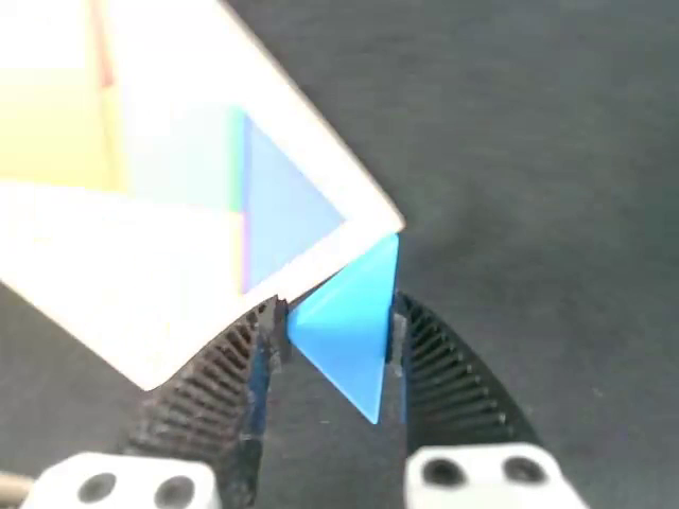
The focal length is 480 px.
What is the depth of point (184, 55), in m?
0.140
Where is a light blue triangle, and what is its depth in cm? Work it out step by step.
Position in the image: (289, 214)
Edge pixels: (244, 205), (331, 205)
Size in pixels = 331 − 244 = 87 px
Actual size ≈ 2.9 cm
Distance from the camera = focal length × actual size / size in pixels = 480 × 2.9 / 87 = 16.0 cm
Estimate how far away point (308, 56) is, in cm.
14.2
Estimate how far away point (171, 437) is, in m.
0.084
